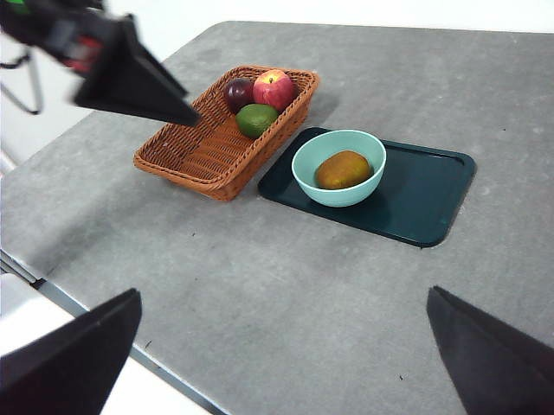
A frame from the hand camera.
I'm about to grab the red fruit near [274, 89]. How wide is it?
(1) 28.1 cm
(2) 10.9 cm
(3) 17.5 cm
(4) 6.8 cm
(4)

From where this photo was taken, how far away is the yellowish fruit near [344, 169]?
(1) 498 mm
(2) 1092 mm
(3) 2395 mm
(1)

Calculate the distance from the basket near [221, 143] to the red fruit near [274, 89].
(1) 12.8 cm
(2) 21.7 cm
(1)

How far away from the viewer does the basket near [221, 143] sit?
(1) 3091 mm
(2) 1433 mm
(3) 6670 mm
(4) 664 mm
(4)

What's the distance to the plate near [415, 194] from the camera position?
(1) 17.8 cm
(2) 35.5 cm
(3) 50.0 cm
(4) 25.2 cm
(3)

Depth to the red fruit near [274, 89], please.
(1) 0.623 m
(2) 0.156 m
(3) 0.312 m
(1)

